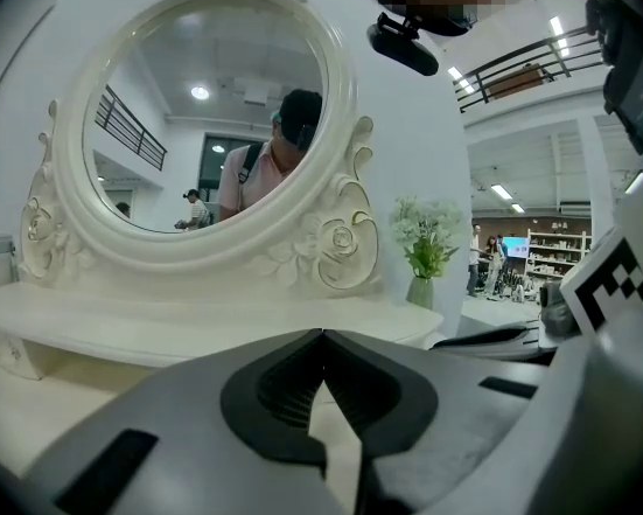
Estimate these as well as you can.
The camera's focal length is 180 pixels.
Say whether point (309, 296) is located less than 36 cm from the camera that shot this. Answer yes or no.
Yes.
